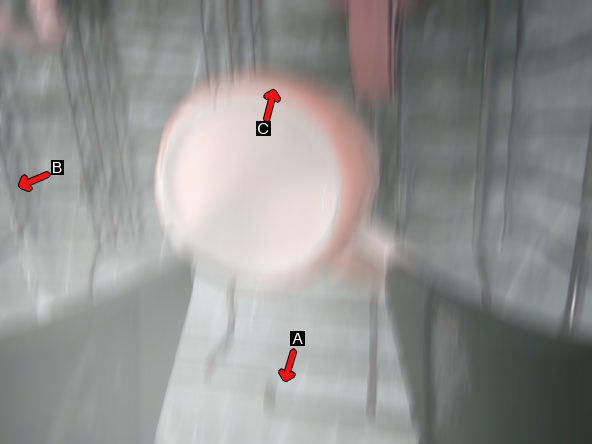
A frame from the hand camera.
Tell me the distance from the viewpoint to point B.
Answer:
27.7 cm
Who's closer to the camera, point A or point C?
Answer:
point C
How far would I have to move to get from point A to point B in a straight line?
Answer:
25.0 cm
